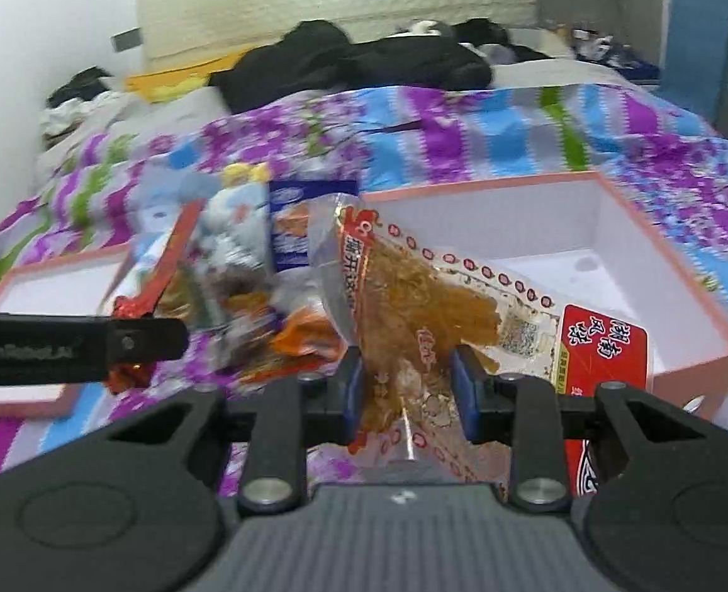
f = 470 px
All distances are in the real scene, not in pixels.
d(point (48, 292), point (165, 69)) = 1591 mm
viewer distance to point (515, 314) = 156 mm
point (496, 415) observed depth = 94 mm
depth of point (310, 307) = 517 mm
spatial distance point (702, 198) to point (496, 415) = 757 mm
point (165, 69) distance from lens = 1856 mm
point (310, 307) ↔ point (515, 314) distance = 378 mm
